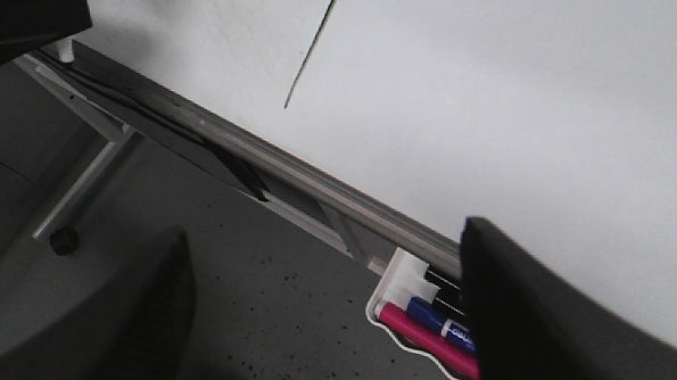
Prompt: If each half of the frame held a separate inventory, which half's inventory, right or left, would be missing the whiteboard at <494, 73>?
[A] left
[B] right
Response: A

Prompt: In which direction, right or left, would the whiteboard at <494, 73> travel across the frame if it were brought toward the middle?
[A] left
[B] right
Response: A

